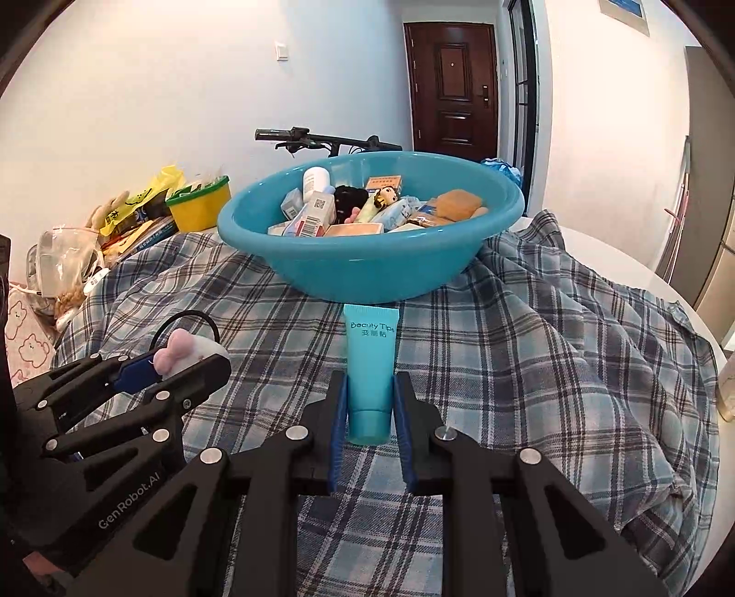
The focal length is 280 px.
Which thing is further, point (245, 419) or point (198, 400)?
point (245, 419)

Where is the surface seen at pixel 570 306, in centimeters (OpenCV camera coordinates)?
(18.4, -0.1, 20.5)

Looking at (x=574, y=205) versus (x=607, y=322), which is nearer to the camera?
(x=607, y=322)

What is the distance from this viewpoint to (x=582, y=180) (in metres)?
1.025

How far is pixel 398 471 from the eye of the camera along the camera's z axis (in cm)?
15.5

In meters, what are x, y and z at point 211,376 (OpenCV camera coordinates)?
(-0.080, 0.036, 0.128)

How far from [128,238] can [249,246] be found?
1.613 feet

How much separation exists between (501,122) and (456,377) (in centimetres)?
389.1

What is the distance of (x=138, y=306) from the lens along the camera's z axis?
1.016ft

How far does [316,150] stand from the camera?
141.4cm

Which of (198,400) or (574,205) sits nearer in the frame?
(198,400)

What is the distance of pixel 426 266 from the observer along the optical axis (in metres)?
0.221

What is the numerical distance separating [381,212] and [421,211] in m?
0.050

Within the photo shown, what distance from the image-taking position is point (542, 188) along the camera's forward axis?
1.193 metres

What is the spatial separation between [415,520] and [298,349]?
0.549 ft

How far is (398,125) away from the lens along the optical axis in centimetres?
275.5

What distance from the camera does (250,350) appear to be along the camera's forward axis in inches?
9.66
